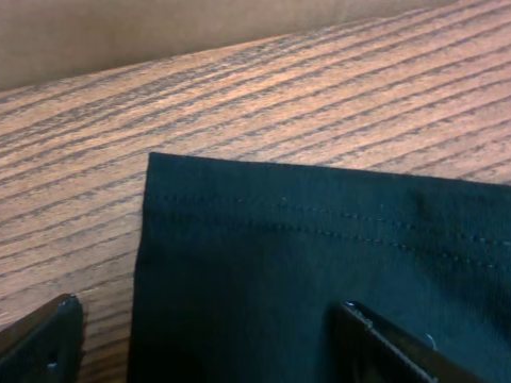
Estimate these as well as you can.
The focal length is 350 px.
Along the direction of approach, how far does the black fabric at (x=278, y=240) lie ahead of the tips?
20 mm
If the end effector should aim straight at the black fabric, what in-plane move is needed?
22 mm right / 11 mm up
